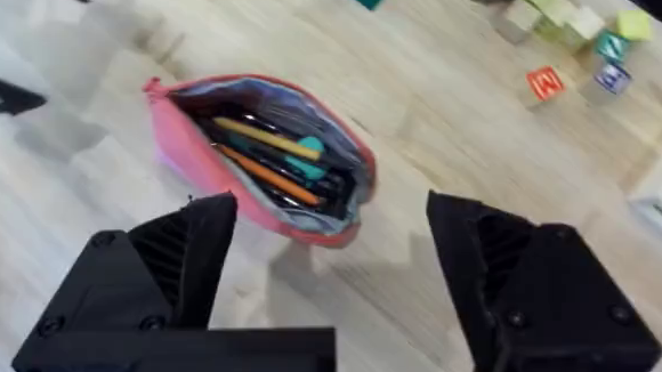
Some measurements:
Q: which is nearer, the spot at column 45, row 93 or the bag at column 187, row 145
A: the bag at column 187, row 145
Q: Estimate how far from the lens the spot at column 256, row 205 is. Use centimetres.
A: 33.9cm
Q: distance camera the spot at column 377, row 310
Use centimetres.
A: 41.2cm
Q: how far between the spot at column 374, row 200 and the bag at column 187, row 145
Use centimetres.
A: 18.9cm
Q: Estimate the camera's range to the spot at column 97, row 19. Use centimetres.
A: 45.7cm
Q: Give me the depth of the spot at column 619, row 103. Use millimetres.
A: 450mm
